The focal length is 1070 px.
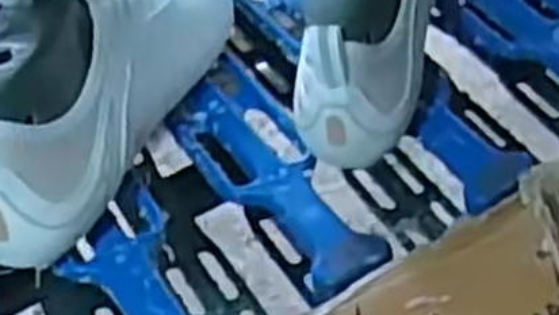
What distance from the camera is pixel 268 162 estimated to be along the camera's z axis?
60.2 cm

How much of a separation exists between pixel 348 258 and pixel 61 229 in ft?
0.472

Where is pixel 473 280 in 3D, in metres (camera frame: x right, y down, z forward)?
(0.087, 0.055, 0.476)

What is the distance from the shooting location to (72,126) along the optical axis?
54.8 cm

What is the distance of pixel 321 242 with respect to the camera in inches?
21.89

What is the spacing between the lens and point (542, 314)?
45.9 cm

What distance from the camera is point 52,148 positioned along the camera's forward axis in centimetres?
53.8

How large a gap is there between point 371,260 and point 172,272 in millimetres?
413

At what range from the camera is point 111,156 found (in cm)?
56.8

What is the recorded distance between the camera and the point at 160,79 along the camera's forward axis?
24.02 inches

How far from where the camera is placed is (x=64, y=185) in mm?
543

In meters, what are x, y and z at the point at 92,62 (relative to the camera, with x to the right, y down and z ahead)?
(-0.098, -0.050, 0.568)

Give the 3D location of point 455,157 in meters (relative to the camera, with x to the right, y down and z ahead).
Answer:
(0.099, 0.000, 0.594)

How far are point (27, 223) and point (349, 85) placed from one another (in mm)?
173

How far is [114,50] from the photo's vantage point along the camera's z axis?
58.3 cm
